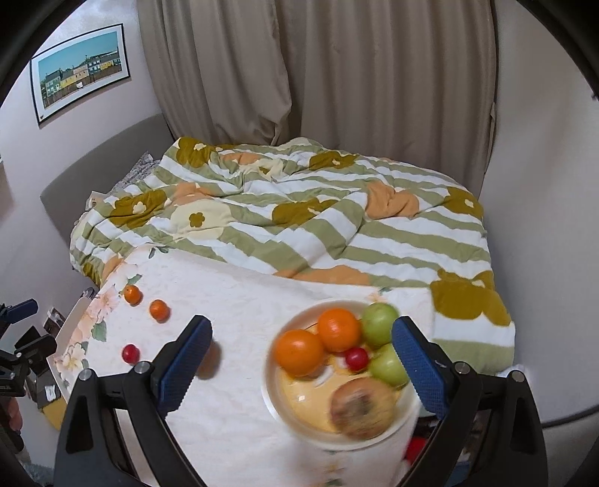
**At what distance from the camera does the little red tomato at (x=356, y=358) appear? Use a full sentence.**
The little red tomato at (x=356, y=358) appears at a camera distance of 10.0 inches.

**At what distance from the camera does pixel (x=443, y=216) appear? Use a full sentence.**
Pixel (x=443, y=216) appears at a camera distance of 28.7 inches.

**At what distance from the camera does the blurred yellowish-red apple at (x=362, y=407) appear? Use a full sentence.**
The blurred yellowish-red apple at (x=362, y=407) appears at a camera distance of 7.2 inches.

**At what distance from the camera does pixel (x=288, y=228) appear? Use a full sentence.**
Pixel (x=288, y=228) appears at a camera distance of 27.1 inches.

